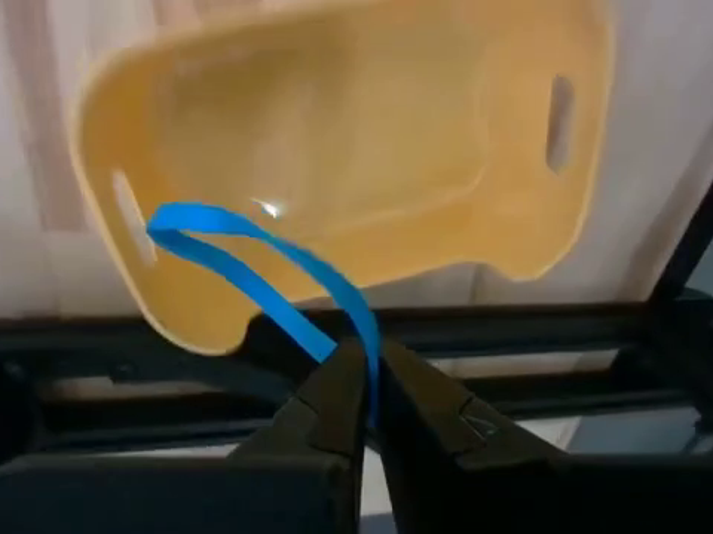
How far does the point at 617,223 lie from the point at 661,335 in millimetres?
69

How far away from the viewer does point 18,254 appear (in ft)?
0.630

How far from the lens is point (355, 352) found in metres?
0.095

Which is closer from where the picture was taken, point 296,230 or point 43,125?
point 43,125

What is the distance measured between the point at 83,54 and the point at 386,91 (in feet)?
0.364

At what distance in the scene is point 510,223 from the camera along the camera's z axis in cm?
19.5

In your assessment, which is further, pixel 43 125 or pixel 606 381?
pixel 606 381

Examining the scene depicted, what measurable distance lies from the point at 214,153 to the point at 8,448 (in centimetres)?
14.9

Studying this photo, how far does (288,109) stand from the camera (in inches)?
7.31

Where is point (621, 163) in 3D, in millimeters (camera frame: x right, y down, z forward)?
(129, -50, 242)

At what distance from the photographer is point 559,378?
30.5 cm

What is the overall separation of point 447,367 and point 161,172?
0.184 meters

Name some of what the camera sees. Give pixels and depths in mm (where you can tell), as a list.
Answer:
- blue rubber band (241, 275)
- yellow basket (351, 163): 204 mm

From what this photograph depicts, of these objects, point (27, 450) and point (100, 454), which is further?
point (100, 454)

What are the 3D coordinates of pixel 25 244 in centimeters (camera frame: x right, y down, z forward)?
(-13.8, -1.0, 19.1)

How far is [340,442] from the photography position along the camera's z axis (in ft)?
0.199

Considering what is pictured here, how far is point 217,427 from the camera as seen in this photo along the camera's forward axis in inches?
9.66

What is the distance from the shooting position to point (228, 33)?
0.167 metres
